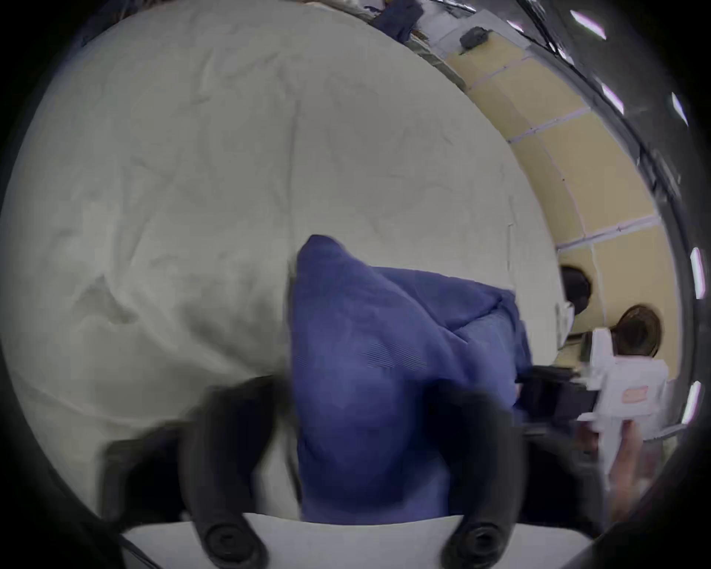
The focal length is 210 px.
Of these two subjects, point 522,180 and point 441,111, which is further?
point 522,180

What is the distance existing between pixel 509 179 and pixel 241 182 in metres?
0.630

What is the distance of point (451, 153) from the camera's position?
233mm

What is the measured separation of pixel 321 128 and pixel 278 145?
4.1 cm

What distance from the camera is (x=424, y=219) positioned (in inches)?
6.39

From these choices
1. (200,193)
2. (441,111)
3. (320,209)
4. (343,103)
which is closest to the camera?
(200,193)

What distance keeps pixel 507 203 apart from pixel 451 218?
0.912 ft

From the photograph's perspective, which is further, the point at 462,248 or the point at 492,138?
the point at 492,138

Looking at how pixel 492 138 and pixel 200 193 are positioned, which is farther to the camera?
pixel 492 138

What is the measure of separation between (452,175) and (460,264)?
0.118 m

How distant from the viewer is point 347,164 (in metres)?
0.132

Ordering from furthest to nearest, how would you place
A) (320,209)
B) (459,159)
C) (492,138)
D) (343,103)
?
(492,138) > (459,159) > (343,103) > (320,209)

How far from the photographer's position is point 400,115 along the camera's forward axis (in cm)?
18.8

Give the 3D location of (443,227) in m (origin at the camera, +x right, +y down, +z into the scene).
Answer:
(0.079, -0.053, 0.175)

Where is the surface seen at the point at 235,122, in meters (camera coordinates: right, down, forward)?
(-0.077, -0.104, 0.093)

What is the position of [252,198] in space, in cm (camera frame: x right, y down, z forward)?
(-5.4, -4.6, 9.6)

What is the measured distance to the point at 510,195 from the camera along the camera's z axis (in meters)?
0.371

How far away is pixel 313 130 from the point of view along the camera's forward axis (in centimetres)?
12.2

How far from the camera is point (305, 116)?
120mm

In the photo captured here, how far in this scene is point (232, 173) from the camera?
9.0 centimetres

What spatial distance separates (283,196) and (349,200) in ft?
0.142

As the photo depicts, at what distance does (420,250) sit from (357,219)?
5.7cm

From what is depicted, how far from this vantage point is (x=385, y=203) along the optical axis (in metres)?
0.143
